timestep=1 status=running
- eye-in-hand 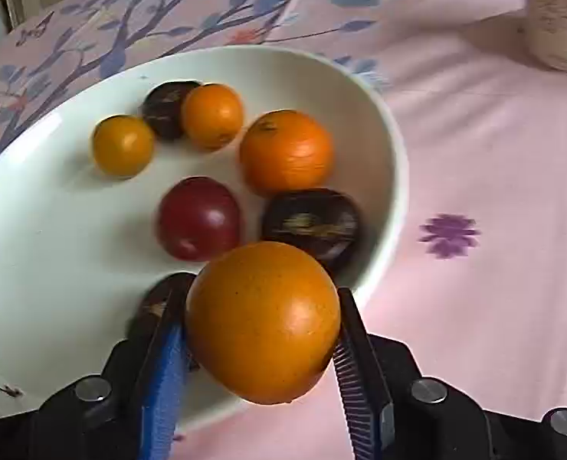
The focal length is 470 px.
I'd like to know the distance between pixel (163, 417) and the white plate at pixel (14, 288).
7.8 inches
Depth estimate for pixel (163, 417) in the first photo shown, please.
3.0 inches
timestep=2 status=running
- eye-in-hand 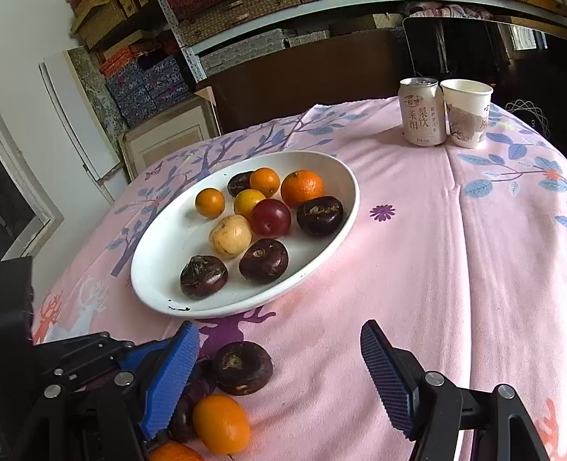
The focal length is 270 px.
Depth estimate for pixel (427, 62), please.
29.4 inches
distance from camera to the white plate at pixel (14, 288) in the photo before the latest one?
9.1 inches
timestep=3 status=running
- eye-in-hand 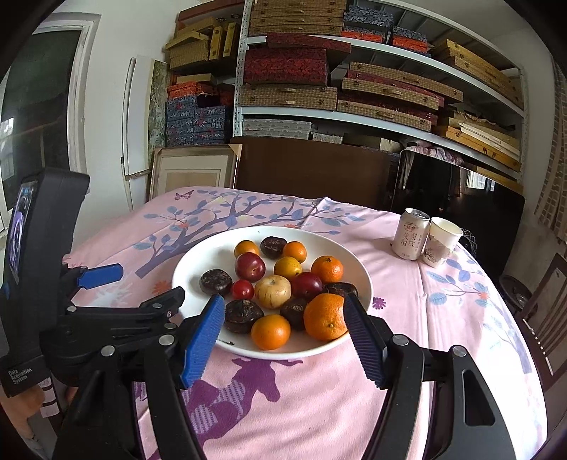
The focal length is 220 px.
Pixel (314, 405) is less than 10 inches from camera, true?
yes
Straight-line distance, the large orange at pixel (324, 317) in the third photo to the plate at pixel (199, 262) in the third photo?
7.9 inches
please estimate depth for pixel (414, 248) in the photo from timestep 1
8.0 inches
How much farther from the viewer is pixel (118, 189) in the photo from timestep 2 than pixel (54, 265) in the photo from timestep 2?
16.0 inches
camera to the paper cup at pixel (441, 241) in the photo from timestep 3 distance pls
12.9 inches
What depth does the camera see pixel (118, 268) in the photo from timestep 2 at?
13.4 inches
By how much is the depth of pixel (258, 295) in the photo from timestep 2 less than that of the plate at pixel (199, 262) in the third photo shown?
4.9 inches
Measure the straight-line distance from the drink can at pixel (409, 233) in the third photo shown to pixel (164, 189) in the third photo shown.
55.0 inches
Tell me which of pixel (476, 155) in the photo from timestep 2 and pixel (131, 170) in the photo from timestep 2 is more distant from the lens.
pixel (131, 170) in the photo from timestep 2
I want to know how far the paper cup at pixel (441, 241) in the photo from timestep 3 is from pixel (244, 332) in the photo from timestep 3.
14.3 inches
